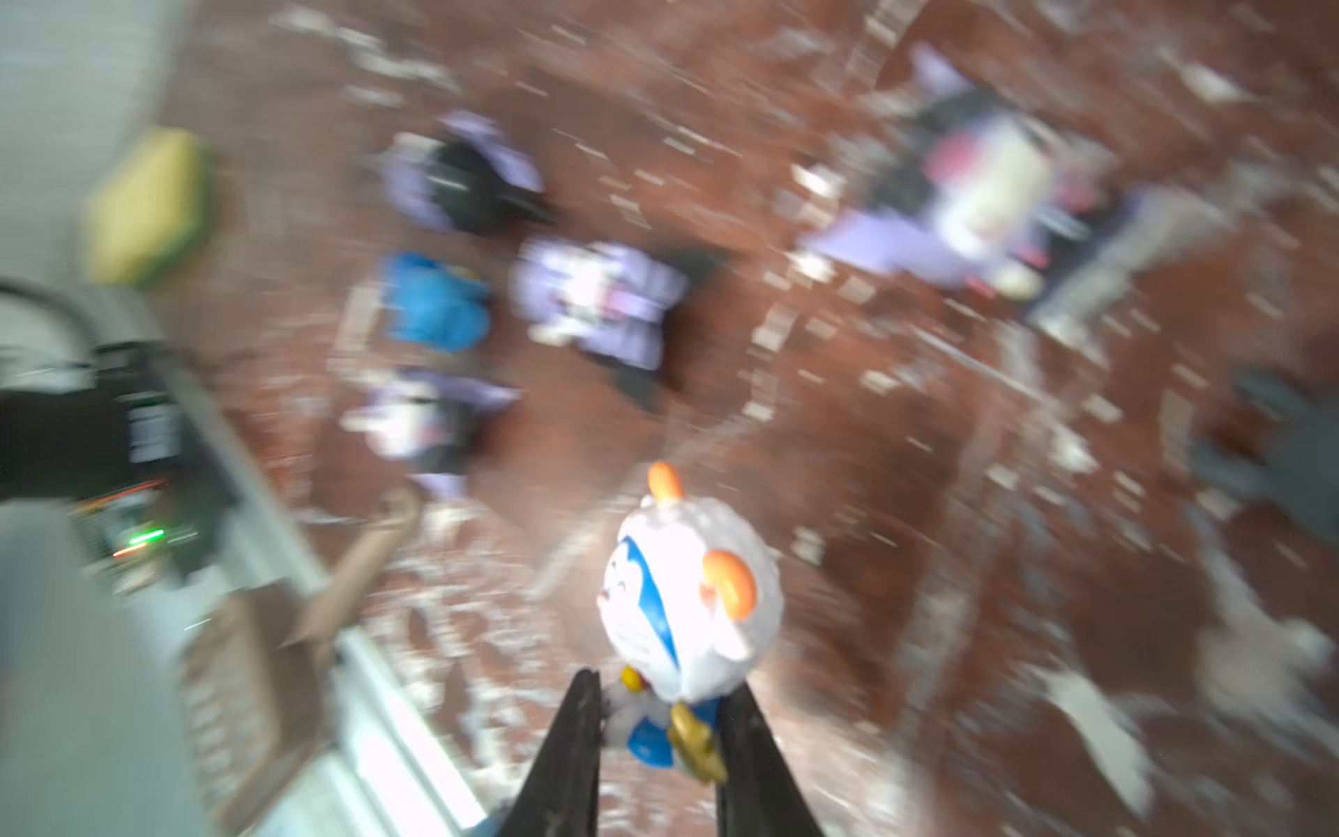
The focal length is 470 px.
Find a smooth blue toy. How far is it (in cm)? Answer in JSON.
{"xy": [434, 300], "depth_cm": 18.7}
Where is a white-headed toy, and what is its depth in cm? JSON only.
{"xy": [690, 600], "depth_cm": 6.6}
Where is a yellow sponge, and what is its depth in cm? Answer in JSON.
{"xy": [146, 222], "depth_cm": 33.0}
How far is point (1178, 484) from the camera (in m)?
0.11
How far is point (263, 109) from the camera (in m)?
0.32
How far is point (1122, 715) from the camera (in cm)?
10.8
